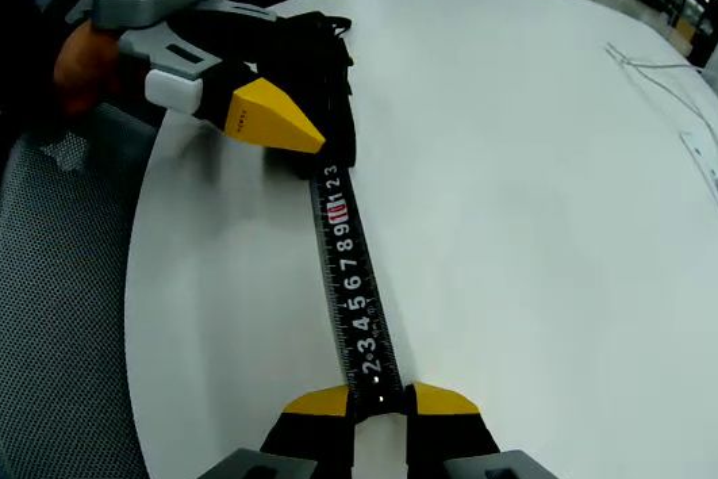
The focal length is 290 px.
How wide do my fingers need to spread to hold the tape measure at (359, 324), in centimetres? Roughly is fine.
Around 2 cm across.
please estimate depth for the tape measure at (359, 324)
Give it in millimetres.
113 mm.
